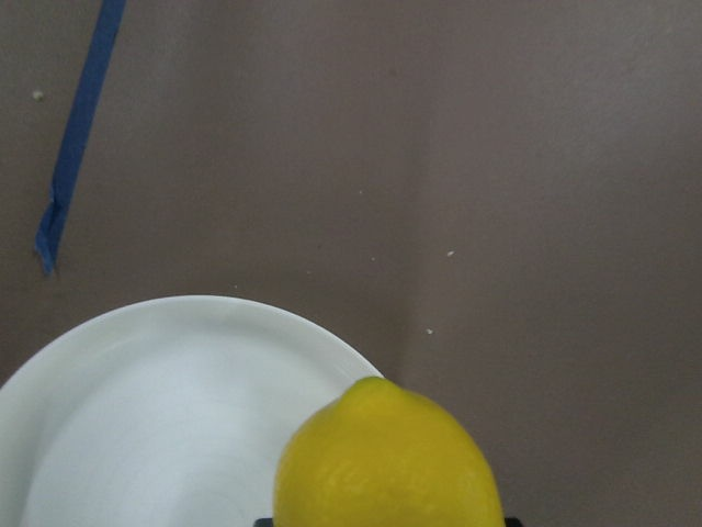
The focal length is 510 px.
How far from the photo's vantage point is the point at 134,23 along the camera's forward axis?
0.217 meters

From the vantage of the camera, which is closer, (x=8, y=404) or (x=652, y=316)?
(x=8, y=404)

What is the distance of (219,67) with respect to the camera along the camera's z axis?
0.217m

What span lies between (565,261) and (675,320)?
0.176ft

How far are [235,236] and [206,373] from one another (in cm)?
5.7

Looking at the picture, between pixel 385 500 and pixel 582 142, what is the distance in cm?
17.0

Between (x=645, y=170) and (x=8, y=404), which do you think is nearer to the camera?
(x=8, y=404)

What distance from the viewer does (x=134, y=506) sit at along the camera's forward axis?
0.201 m

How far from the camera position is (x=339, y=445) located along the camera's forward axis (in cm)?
14.9

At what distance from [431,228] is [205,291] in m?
0.098

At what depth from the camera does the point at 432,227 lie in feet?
0.708

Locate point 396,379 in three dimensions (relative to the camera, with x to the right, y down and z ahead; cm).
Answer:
(1.9, 4.7, 21.2)

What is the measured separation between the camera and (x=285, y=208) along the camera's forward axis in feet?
0.702

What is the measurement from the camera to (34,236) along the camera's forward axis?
20.9 centimetres

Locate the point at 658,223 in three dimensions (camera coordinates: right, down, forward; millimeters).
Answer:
(133, -19, 220)

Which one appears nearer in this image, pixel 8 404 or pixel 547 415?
pixel 8 404

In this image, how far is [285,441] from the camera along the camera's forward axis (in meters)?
0.206

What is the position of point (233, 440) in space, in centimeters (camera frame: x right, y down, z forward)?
(-4.8, 7.0, 20.5)

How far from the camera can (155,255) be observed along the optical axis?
21.1 centimetres

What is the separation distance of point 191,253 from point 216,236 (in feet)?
0.041

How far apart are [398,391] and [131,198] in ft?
0.443
